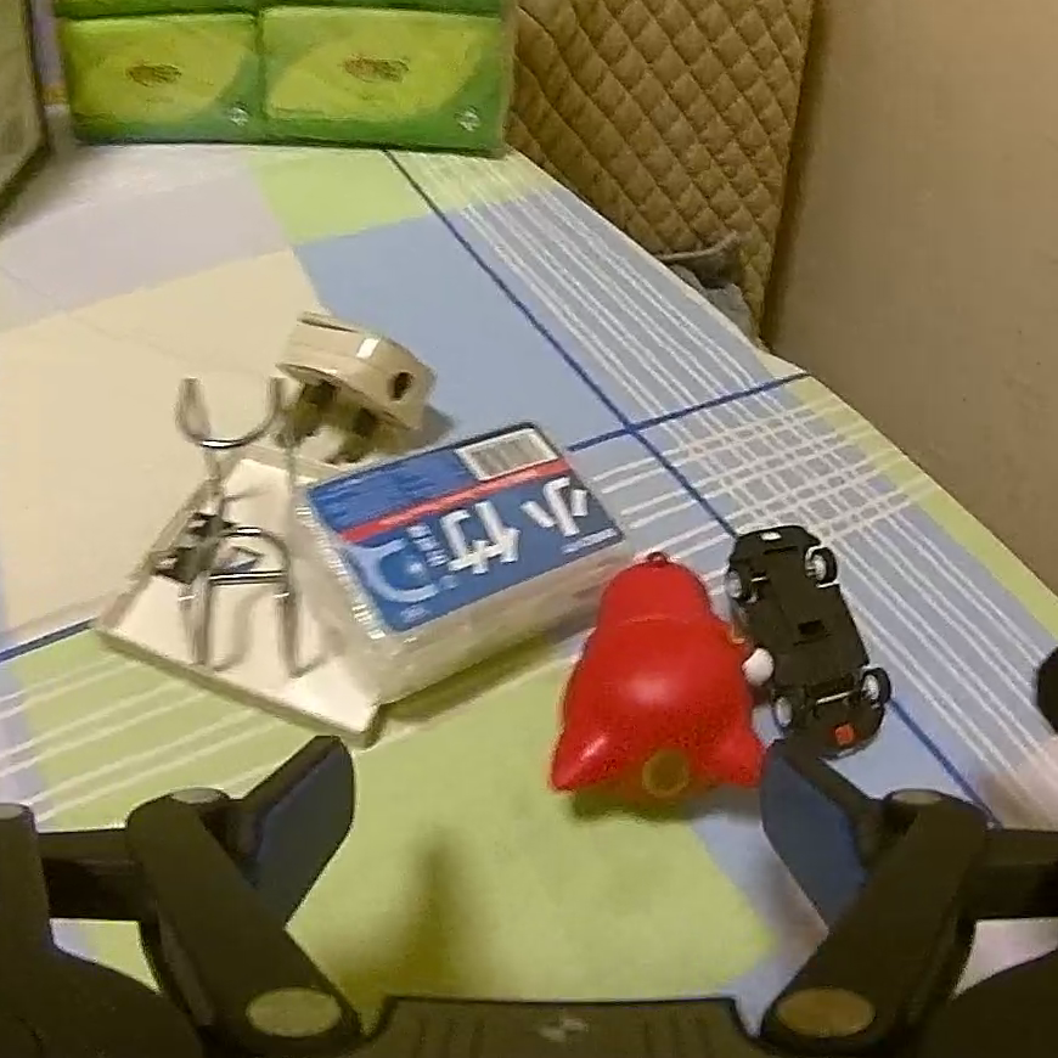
Give me the width of the red toy, please. [centimetres] -> 4.1
